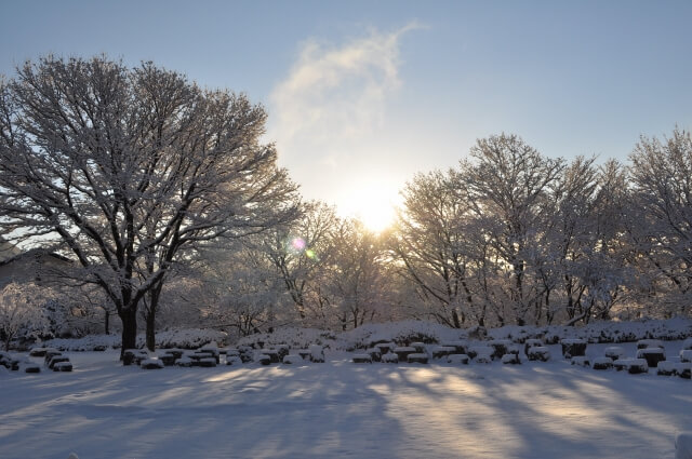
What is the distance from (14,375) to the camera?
16469 mm

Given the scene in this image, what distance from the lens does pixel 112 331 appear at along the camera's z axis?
39.6 m

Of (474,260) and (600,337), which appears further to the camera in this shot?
(474,260)

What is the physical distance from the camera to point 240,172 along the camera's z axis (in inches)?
812

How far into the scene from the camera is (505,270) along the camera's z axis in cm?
2580

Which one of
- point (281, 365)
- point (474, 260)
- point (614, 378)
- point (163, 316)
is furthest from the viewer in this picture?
point (163, 316)

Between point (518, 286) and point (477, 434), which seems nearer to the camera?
point (477, 434)

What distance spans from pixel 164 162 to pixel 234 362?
8687 millimetres

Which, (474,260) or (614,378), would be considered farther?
(474,260)

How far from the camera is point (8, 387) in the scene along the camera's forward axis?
1314 cm

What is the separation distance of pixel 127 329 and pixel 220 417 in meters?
13.0

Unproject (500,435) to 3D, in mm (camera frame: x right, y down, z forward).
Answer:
(2156, 2890, 6957)

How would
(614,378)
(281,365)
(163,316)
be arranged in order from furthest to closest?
(163,316) > (281,365) > (614,378)

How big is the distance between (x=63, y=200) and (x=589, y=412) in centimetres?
1886

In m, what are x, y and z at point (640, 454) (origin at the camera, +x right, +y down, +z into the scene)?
(3.47, 2.65, 5.86)

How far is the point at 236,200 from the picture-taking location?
803 inches

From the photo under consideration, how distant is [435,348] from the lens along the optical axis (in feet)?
64.5

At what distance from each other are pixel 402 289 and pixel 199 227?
16479mm

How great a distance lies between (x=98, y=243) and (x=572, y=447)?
18938mm

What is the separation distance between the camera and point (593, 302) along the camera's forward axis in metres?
24.1

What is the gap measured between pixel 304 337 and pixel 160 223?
959cm

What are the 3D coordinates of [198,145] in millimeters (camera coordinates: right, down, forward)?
(-5891, -3366, 19844)

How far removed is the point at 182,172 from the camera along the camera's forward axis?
66.6 feet
